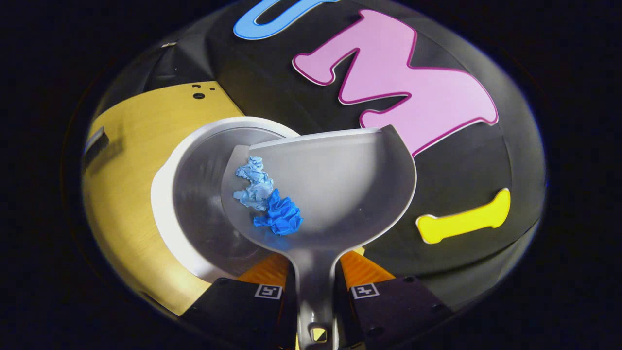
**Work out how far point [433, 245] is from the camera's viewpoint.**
~30.7 cm.

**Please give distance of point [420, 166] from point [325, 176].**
~20.1 cm.

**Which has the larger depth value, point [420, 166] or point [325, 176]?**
Point [420, 166].

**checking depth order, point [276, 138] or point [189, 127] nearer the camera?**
Point [276, 138].

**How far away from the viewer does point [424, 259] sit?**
~35.5 cm.

